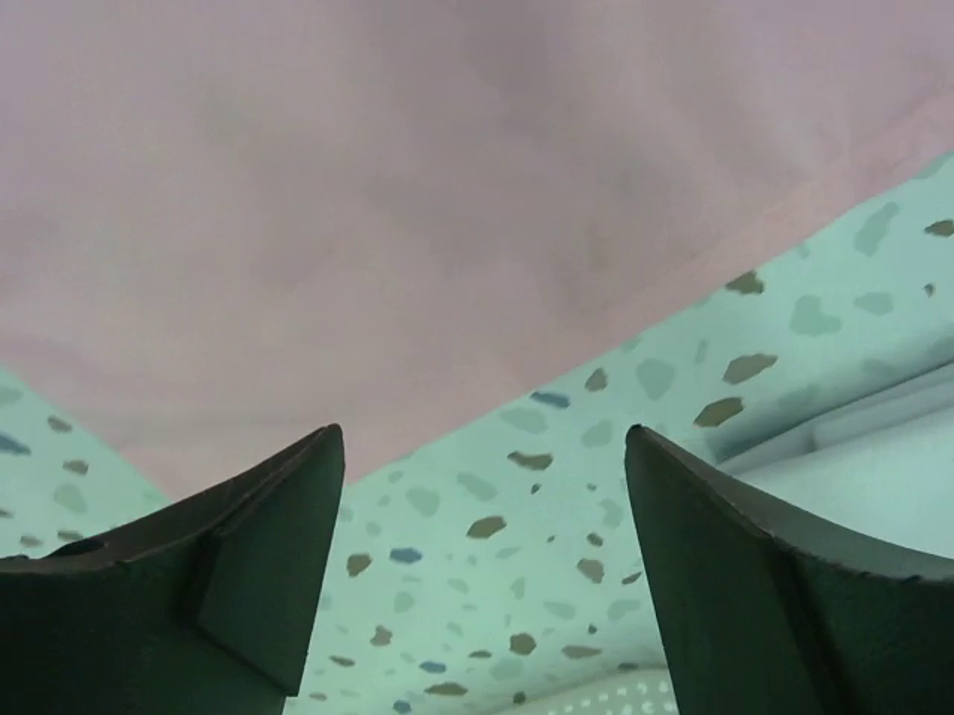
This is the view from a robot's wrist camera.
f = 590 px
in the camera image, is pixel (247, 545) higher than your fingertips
no

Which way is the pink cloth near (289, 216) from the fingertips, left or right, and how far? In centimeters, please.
6.7 left

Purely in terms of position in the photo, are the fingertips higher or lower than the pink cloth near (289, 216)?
lower

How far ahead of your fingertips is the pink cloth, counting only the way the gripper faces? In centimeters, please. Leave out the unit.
8.6

